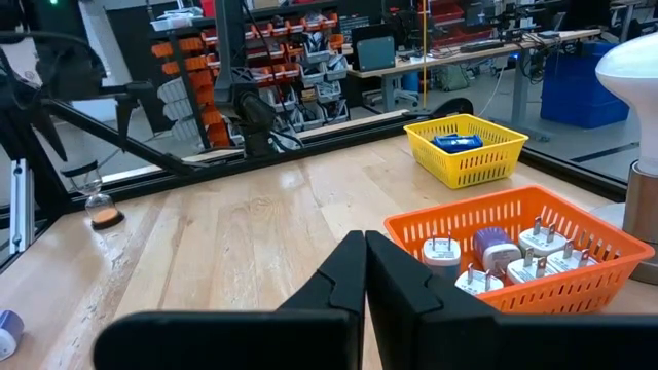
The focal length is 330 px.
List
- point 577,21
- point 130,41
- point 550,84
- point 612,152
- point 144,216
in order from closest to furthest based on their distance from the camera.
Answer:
point 144,216 < point 612,152 < point 550,84 < point 130,41 < point 577,21

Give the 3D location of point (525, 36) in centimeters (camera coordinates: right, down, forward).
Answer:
(137.3, -104.7, 231.0)

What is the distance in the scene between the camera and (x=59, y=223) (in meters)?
0.539

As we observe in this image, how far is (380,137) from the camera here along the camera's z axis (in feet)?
2.201

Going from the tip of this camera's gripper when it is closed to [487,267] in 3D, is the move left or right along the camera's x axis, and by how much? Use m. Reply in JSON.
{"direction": "right", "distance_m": 0.125}

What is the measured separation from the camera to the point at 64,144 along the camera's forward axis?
1.524 feet

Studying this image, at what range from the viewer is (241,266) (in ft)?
1.204

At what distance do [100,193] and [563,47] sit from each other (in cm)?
305.9

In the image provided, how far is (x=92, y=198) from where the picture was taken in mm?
494

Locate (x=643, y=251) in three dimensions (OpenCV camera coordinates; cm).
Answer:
(20.7, 4.3, 21.9)

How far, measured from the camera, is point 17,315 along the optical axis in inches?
13.69

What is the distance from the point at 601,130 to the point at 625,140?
9.77 inches

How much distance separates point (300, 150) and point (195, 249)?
29.2cm

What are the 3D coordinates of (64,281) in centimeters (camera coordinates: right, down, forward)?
(-31.2, 11.1, 39.0)

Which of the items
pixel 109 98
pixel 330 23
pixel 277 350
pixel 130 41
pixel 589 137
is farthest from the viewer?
pixel 130 41

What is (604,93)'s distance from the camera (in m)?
2.394

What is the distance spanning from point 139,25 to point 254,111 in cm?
351.7

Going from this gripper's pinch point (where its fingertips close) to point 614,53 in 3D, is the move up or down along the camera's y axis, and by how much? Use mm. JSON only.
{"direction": "up", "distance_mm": 115}

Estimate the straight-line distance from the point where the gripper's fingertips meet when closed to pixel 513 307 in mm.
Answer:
167

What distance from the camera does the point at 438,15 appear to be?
3.518 metres

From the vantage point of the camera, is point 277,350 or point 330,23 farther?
point 330,23

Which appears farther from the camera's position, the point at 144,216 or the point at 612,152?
the point at 612,152

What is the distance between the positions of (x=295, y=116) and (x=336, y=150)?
155.4 cm

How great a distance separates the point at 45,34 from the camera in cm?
39.7

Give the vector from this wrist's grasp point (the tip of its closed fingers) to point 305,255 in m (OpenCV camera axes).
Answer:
(-0.036, 0.058, 0.261)

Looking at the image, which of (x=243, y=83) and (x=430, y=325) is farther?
(x=243, y=83)

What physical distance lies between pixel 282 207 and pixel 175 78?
7.537 feet
